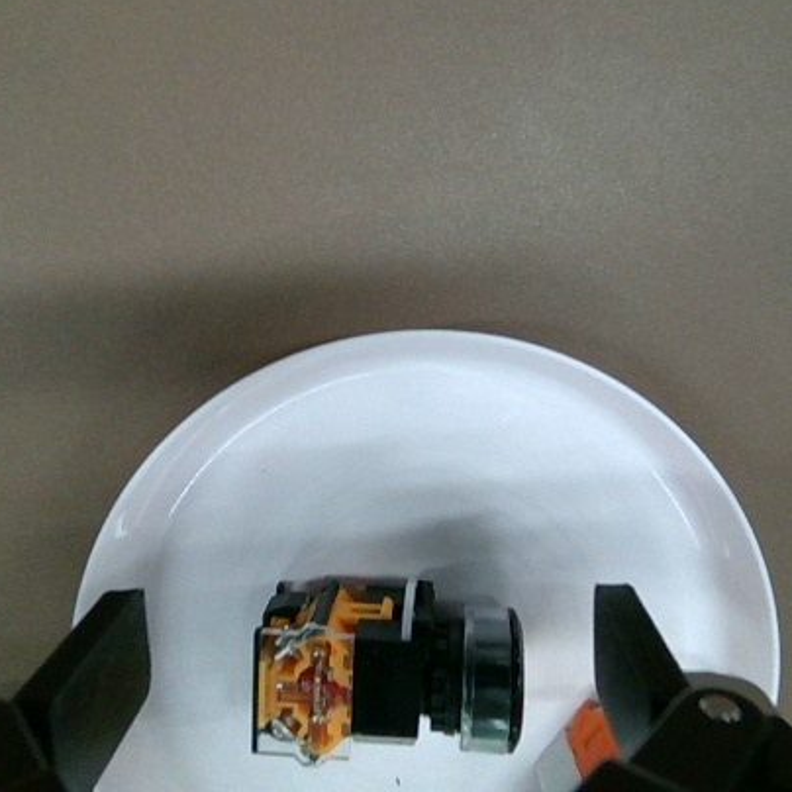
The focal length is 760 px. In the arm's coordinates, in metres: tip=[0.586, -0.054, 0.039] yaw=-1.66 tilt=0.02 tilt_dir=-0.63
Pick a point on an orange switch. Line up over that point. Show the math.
Orange switch: at (377, 665)
Where the gripper would land: (377, 526)
Gap right in the picture ≈ 0.000 m
Gap up in the picture ≈ -0.025 m
Picture right, in the arm's axes = (cos(yaw), sin(yaw)) = (cos(-1.66), sin(-1.66)) = (-0.089, -0.996)
Picture up, in the arm's axes = (-sin(yaw), cos(yaw)) = (0.996, -0.089)
Move = gap right × picture right + gap up × picture up = 0.000 × (-0.089, -0.996) + (-0.025) × (0.996, -0.089) = (-0.025, 0.002) m
Goal = tip + move = (0.586, -0.054) + (-0.025, 0.002) = (0.561, -0.052) m
Distance to move = √((-0.025)² + 0.002²) = 0.025 m
Lined up before the move (within 0.02 m)? 0.025 ≥ 0.02, so no
